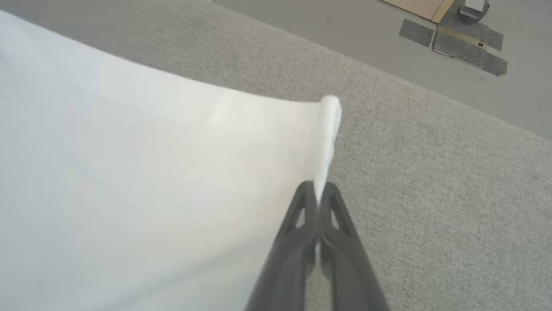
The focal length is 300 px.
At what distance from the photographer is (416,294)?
13.9 centimetres

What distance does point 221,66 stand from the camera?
0.19m

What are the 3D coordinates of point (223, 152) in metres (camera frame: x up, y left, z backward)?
(0.001, 0.027, -0.159)

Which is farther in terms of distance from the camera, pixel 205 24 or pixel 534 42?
pixel 534 42

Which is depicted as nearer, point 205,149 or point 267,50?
point 205,149

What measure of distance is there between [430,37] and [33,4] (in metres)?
0.62

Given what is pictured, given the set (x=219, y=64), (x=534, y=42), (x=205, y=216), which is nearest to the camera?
(x=205, y=216)

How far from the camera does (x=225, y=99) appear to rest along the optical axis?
176mm

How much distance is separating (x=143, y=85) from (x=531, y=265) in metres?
0.24

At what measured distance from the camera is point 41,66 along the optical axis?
181 mm

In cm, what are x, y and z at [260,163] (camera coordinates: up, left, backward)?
(-0.4, 0.8, -15.4)

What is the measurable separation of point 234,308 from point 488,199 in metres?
0.15

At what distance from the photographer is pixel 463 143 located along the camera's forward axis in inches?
6.72

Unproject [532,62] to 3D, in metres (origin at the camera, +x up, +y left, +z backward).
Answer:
(0.196, -0.535, -0.558)

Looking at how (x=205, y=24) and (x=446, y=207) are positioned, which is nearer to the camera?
(x=446, y=207)

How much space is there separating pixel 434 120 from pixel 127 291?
19.0 cm

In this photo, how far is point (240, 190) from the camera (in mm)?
149

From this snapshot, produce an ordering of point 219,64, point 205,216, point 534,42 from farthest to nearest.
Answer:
point 534,42, point 219,64, point 205,216

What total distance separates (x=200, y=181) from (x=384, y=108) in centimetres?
11.6

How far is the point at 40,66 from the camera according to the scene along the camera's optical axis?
18.1 cm

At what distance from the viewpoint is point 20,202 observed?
15.1cm

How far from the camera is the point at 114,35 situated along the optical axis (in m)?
0.19

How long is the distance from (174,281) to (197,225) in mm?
26
